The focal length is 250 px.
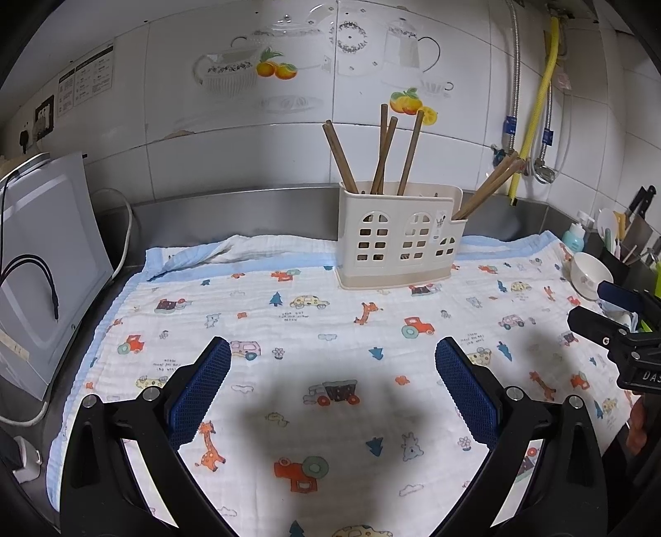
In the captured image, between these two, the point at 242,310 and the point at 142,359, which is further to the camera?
the point at 242,310

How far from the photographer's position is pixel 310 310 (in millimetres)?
323

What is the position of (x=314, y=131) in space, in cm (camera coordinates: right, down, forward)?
(-3.1, -22.2, 37.6)

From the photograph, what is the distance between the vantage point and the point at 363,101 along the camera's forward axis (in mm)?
359

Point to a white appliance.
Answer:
(45, 256)

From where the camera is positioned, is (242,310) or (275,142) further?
(275,142)

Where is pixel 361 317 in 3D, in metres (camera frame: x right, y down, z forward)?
(0.036, 0.064, 0.316)

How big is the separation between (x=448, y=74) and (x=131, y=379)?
676mm

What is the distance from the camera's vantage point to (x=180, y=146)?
0.336 metres

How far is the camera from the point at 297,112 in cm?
35.3

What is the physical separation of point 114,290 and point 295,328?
1.117 ft

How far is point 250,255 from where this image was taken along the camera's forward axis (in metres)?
0.408

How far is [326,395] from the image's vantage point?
0.738ft

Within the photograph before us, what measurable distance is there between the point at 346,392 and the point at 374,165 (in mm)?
368

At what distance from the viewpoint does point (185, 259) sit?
1.236ft

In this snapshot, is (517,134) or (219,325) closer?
(219,325)

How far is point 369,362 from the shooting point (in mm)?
258

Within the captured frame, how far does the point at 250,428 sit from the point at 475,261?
0.469 metres
